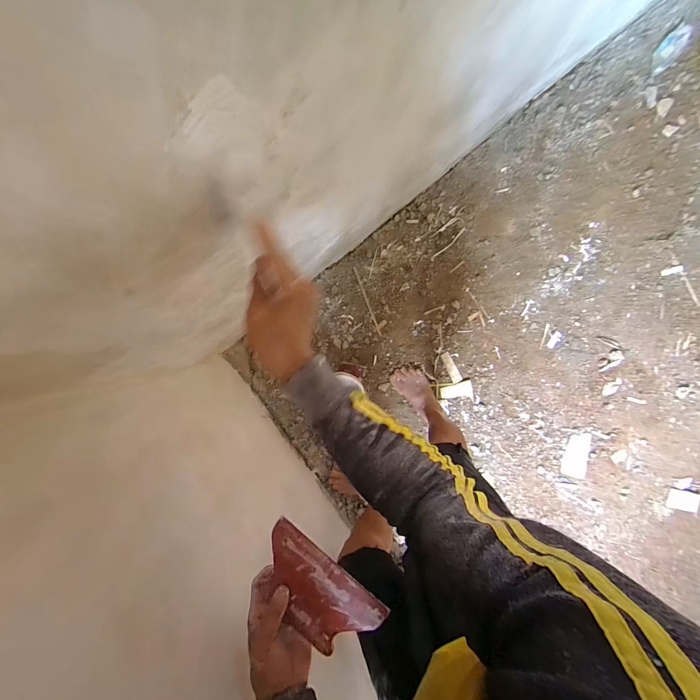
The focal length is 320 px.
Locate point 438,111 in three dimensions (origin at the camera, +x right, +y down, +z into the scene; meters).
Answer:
(0.152, -0.407, 0.551)

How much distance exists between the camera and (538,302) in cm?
116.2

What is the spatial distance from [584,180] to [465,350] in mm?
716

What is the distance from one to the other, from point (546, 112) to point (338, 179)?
1.049m

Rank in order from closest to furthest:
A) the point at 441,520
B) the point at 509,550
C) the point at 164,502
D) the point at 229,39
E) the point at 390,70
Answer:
1. the point at 229,39
2. the point at 509,550
3. the point at 441,520
4. the point at 390,70
5. the point at 164,502

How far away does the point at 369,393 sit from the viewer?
117.9 cm

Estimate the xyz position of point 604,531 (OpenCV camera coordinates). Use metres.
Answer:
(0.962, 0.684, 1.217)

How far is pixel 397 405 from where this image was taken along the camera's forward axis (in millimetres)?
1200

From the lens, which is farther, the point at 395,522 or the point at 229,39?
the point at 395,522

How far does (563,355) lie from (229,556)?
48.15 inches

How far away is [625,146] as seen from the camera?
3.688 ft

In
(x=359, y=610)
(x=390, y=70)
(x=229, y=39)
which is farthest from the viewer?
(x=359, y=610)

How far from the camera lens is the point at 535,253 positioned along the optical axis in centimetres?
115.1

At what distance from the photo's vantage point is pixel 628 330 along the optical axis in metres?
1.157

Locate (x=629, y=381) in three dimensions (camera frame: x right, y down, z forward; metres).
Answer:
(1.031, 0.115, 1.188)

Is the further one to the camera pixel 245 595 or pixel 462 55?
pixel 245 595

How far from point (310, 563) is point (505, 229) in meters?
1.161

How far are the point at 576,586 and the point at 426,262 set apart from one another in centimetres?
106.0

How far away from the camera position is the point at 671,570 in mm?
1205

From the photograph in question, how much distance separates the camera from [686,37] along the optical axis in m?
1.071

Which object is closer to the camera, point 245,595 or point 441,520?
point 441,520

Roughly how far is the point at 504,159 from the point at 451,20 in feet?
2.999

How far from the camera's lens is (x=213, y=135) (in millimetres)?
246
